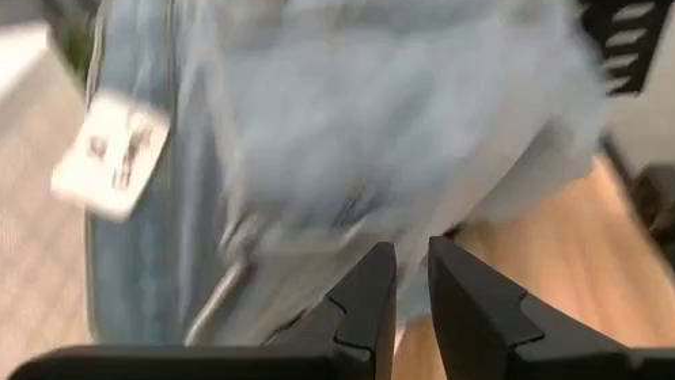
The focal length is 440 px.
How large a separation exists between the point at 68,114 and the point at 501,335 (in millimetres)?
369

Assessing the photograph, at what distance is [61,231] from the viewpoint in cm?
33.0

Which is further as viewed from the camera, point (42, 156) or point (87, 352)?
point (42, 156)

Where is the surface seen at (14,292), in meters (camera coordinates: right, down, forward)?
(-0.200, 0.064, 0.286)

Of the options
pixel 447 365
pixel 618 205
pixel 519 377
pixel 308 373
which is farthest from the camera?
pixel 618 205

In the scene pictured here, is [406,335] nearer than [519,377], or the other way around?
[519,377]

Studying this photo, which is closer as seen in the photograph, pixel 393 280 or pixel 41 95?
pixel 393 280

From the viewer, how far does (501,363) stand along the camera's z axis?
6.1cm

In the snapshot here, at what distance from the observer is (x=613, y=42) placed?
0.675 m

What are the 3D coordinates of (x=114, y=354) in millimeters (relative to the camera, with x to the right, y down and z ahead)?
(-17, 13, 35)

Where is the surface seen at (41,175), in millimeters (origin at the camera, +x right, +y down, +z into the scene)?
(-202, -10, 314)

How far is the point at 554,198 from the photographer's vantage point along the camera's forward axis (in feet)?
1.330

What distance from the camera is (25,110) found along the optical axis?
30.3 cm

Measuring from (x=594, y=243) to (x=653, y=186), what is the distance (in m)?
0.067

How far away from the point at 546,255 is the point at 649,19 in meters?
0.523

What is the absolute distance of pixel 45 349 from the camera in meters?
0.307

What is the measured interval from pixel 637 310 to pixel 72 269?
1.401ft

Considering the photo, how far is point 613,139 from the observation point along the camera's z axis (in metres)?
0.447

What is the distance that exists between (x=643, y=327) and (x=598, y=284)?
44 mm

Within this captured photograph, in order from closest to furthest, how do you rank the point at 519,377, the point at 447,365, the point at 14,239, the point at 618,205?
the point at 519,377 → the point at 447,365 → the point at 14,239 → the point at 618,205

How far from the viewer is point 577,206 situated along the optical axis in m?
0.395

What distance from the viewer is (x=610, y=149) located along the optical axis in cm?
43.6

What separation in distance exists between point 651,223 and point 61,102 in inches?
18.65
